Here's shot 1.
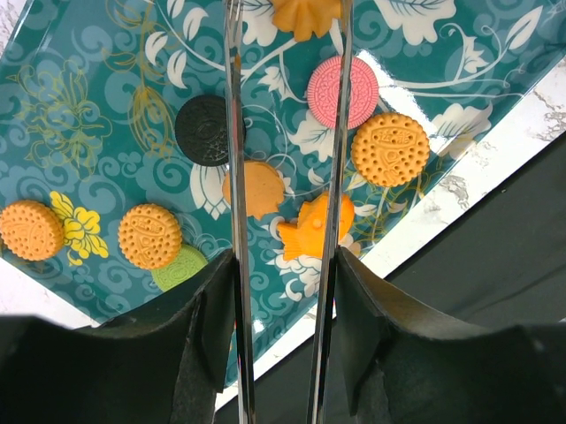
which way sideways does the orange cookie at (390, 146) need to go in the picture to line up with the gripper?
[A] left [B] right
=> A
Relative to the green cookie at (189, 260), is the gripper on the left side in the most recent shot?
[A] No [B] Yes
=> A
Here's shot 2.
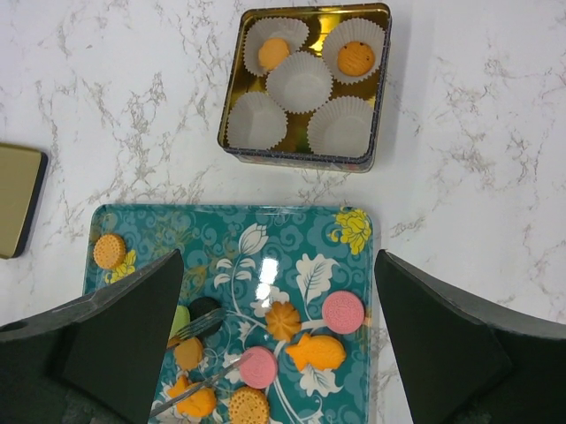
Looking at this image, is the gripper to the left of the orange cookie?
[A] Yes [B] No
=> A
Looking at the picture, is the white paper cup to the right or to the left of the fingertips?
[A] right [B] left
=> A
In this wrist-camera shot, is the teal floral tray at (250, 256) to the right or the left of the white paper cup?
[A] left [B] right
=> A
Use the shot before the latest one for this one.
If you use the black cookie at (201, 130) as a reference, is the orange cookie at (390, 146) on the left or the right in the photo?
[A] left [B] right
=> B
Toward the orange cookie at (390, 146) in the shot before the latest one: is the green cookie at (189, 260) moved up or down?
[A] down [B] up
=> B
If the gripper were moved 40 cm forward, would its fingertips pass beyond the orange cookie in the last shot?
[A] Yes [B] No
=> A
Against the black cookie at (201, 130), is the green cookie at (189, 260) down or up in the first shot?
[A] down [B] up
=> A
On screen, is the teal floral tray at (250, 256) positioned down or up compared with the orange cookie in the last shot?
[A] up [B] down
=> B
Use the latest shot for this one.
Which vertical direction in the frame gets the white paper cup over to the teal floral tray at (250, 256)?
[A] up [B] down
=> B
